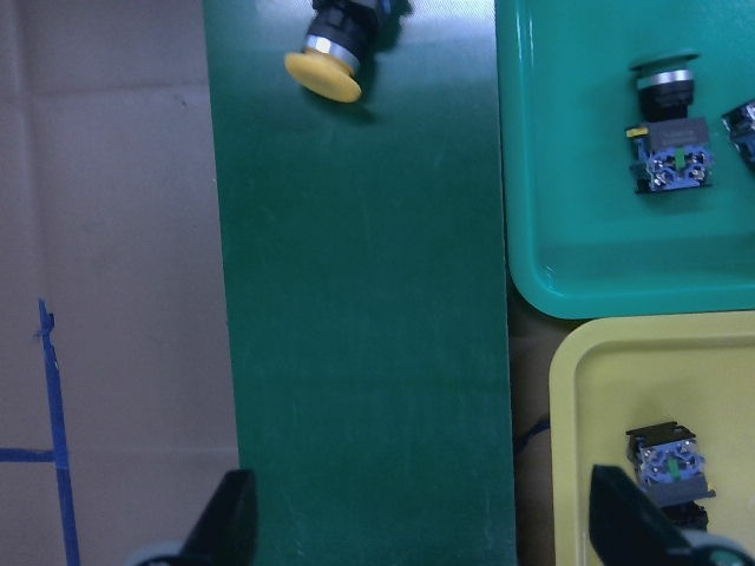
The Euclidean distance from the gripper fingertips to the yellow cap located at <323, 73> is 19 centimeters.
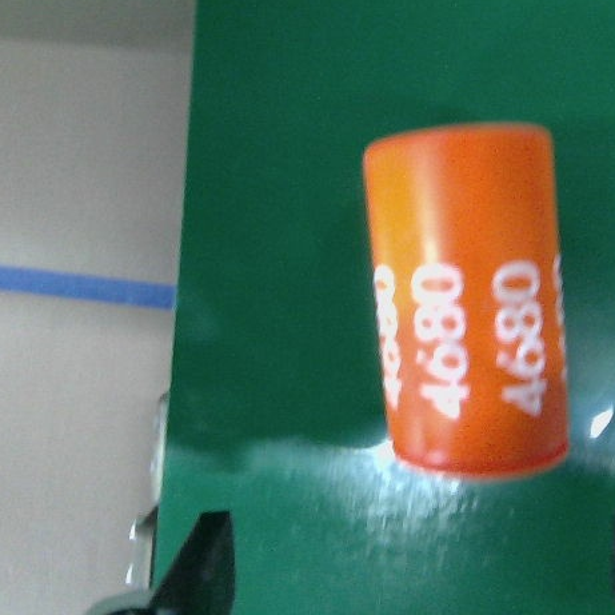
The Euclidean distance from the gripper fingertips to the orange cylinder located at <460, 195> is 8 centimeters.
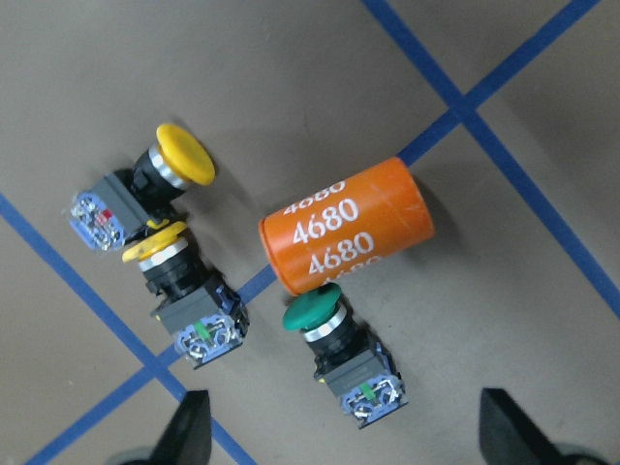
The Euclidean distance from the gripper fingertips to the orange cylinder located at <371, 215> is 9 centimeters.
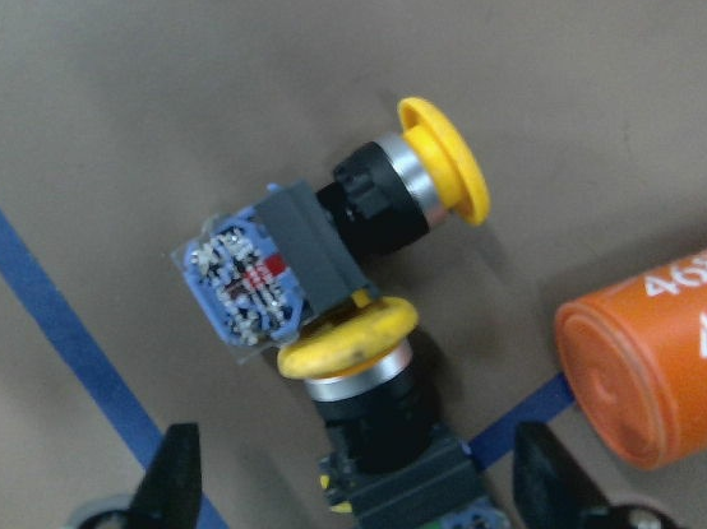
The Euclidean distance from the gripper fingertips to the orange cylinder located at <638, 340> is 7 centimeters.
